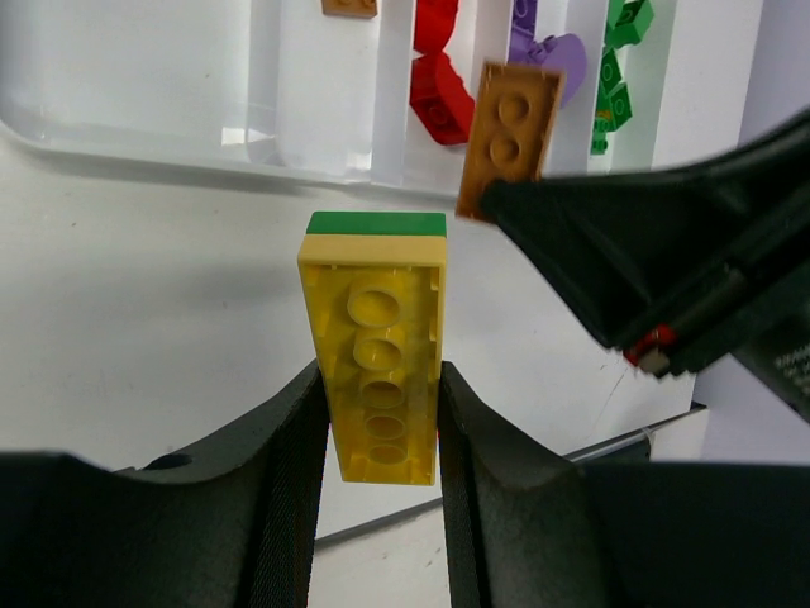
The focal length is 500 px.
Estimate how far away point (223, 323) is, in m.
0.271
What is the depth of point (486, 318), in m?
0.405
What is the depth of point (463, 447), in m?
0.084
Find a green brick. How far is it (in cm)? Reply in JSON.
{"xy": [324, 222], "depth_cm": 10.8}
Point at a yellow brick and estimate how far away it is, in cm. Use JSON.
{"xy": [372, 288], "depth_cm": 10.4}
